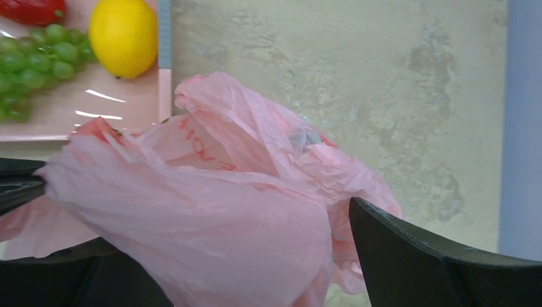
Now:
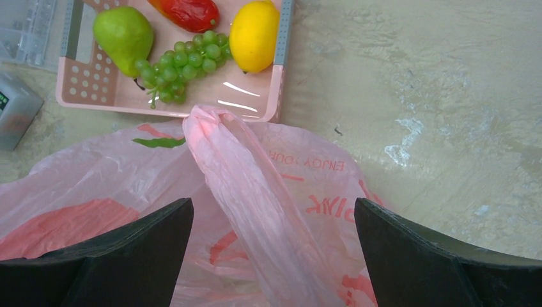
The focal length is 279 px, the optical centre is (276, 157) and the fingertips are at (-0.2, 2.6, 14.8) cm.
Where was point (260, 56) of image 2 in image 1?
[135, 58]
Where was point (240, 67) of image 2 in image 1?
[109, 71]
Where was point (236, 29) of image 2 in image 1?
[98, 24]
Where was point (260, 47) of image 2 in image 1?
[134, 47]
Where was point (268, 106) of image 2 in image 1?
[161, 115]
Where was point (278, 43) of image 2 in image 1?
[161, 43]
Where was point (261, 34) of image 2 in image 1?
[133, 33]
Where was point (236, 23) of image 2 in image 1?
[97, 18]
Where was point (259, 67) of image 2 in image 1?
[135, 71]
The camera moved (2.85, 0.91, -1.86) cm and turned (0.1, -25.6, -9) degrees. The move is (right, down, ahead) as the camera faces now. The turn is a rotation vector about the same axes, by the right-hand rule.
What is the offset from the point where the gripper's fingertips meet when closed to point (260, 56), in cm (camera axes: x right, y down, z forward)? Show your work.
In image 1: (135, 58)
Lens distortion: small
With the camera's turn undone = (135, 58) rotated by (-0.1, 25.6, 9) degrees = (285, 59)
Disparity in x = 285 - 260 = 25 px
Pixels from centre = 285 - 276 = 9 px
Depth = (focal length * move right - pixels from centre * move ahead) / disparity = (279 * 2.85 - 9 * (-1.86)) / 25 = (795.15 - (-16.74)) / 25 = 811.89 / 25 = 32.5 cm
Right of the camera = (x - centre x) * depth / focal length = (260 - 276) * 32.5 / 279 = -1.9 cm
Down from the camera = (y - centre y) * depth / focal length = (56 - 157) * 32.5 / 279 = -11.8 cm
Offset = (right, down, depth) - fingertips = (-1.9, -11.8, 32.5) - (-0.2, 2.6, 14.8) = (-1.7, -14.4, 17.7) cm
Would the fingertips close on that exact spot? no
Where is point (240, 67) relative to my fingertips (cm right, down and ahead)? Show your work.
In image 1: (109, 71)
Lens distortion: small
With the camera's turn undone = (109, 71) rotated by (-0.1, 25.6, 9) degrees = (262, 70)
Disparity in x = 262 - 240 = 22 px
Pixels from centre = 262 - 276 = -14 px
Depth = (focal length * move right - pixels from centre * move ahead) / disparity = (279 * 2.85 - (-14) * (-1.86)) / 22 = (795.15 - 26.04) / 22 = 769.11 / 22 = 35.0 cm
Right of the camera = (x - centre x) * depth / focal length = (240 - 276) * 35.0 / 279 = -4.5 cm
Down from the camera = (y - centre y) * depth / focal length = (67 - 157) * 35.0 / 279 = -11.3 cm
Offset = (right, down, depth) - fingertips = (-4.5, -11.3, 35.0) - (-0.2, 2.6, 14.8) = (-4.3, -13.9, 20.2) cm
Would the fingertips close on that exact spot? no
